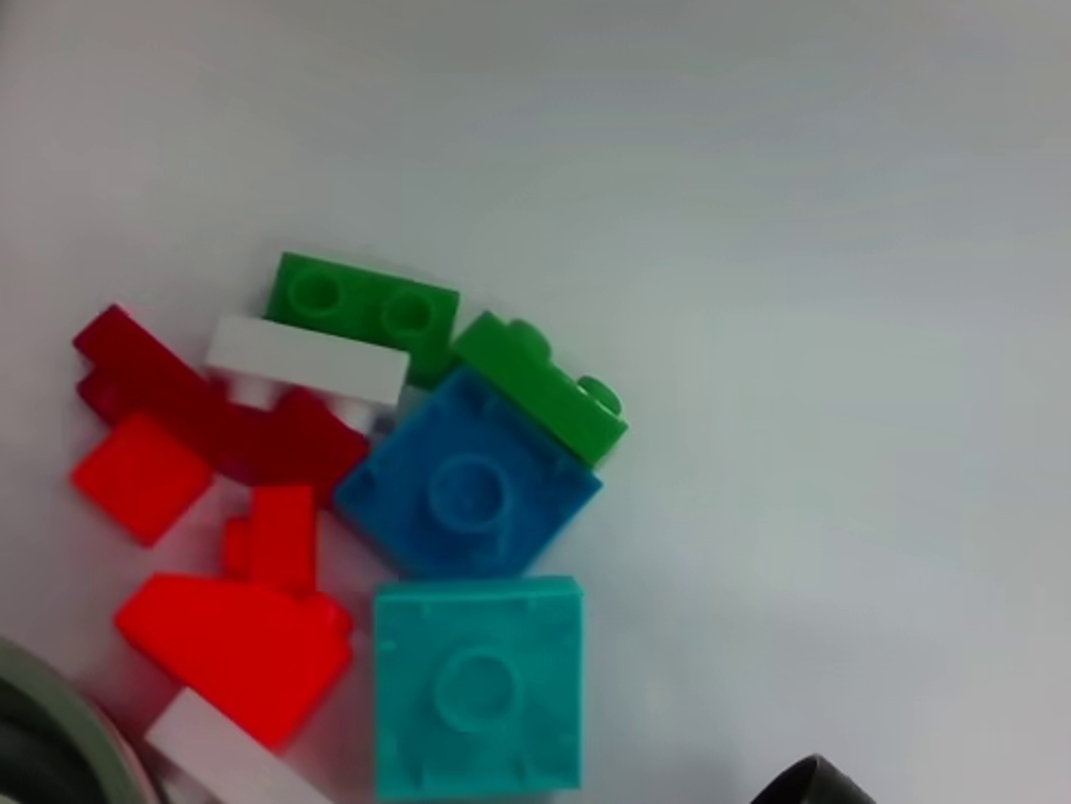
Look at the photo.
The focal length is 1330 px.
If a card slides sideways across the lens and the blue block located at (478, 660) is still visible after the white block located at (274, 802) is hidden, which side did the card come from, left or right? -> Left
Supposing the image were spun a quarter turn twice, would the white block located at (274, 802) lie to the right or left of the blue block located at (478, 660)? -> Right
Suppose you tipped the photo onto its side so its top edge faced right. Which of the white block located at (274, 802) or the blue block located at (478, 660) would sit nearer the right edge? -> The blue block
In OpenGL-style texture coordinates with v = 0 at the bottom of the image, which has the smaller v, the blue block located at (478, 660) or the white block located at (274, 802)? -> The white block
